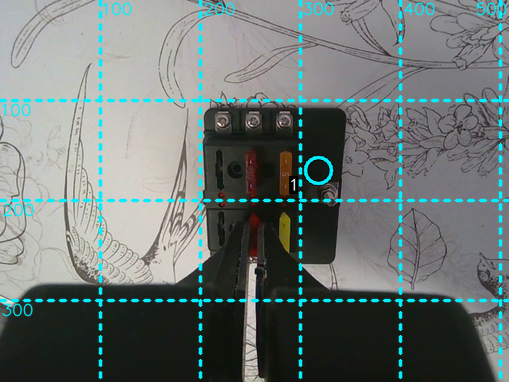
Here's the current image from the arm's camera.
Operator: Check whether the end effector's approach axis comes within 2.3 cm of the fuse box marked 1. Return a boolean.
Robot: false
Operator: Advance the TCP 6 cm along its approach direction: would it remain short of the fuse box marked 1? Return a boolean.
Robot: false
